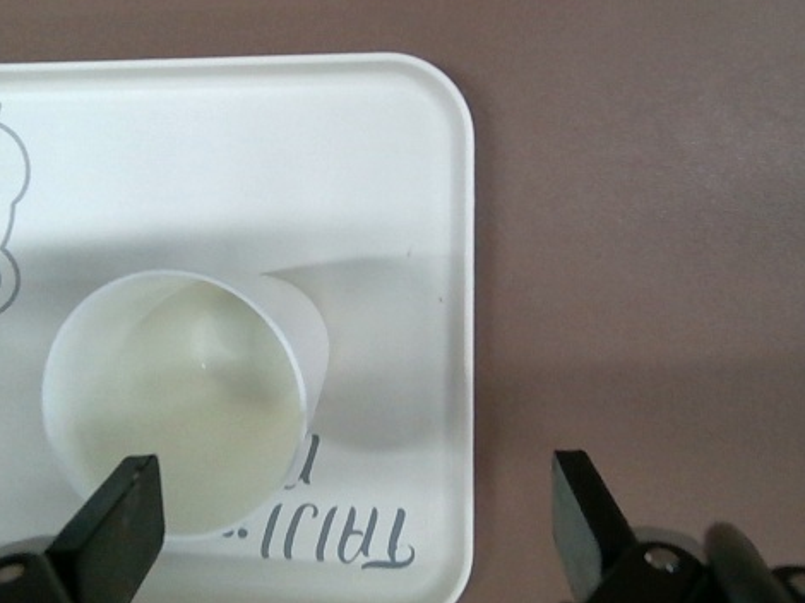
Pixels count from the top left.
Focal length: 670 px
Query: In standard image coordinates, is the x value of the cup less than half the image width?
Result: yes
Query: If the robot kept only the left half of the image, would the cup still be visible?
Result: yes
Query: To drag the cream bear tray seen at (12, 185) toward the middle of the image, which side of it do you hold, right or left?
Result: right
